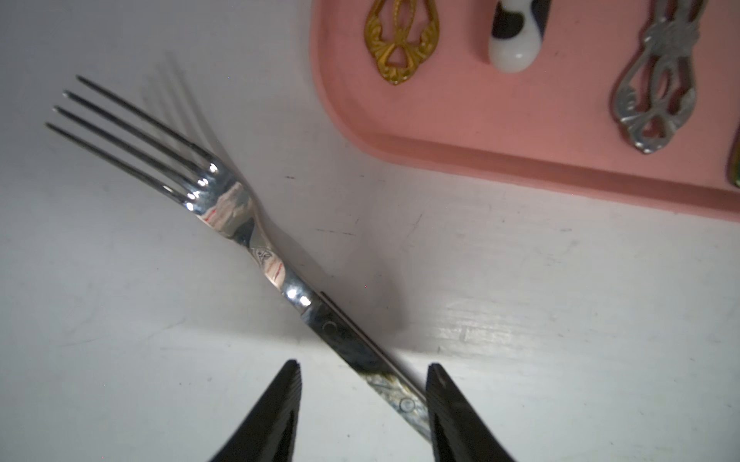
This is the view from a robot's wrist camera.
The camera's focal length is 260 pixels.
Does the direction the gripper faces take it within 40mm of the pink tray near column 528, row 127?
no

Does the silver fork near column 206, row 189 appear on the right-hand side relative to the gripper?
no

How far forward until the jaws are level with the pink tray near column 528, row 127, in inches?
1.5in

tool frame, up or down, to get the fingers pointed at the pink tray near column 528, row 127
up

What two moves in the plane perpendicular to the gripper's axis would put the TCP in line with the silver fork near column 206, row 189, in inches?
left 2.6in, up 2.0in

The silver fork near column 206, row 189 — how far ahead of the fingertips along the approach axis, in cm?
4.1cm

